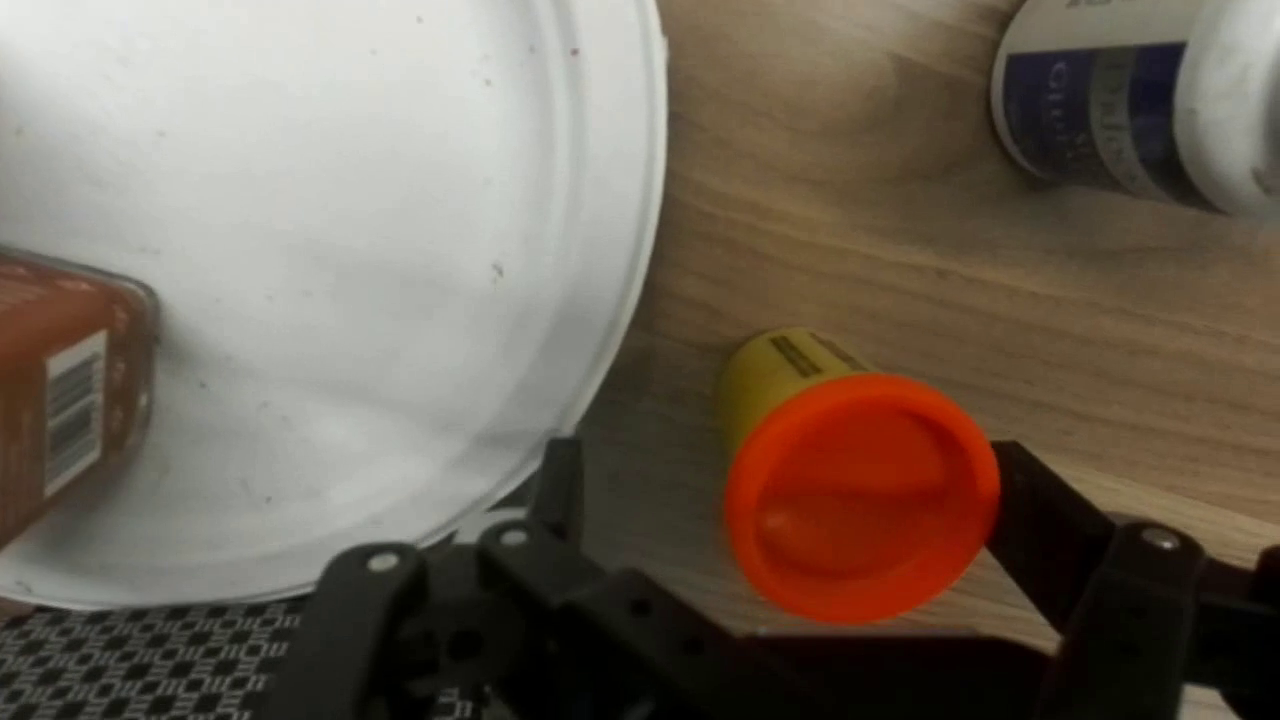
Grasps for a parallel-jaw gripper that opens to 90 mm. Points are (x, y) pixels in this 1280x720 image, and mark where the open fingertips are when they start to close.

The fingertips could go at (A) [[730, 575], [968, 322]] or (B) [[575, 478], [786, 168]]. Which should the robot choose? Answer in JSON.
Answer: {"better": "A", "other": "slips"}

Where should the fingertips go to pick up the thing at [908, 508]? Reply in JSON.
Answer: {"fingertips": [[653, 465], [953, 407]]}

